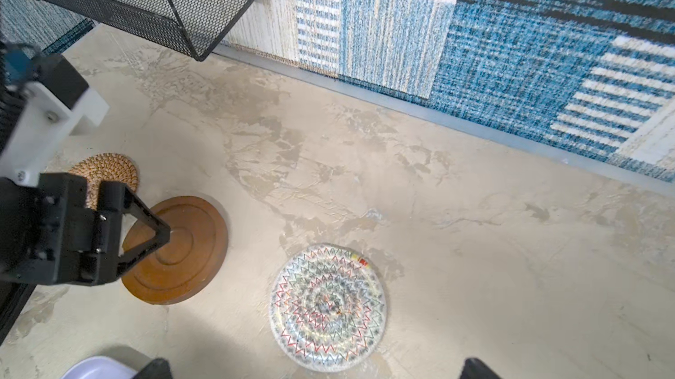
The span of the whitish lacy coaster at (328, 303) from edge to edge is 10.4 centimeters.
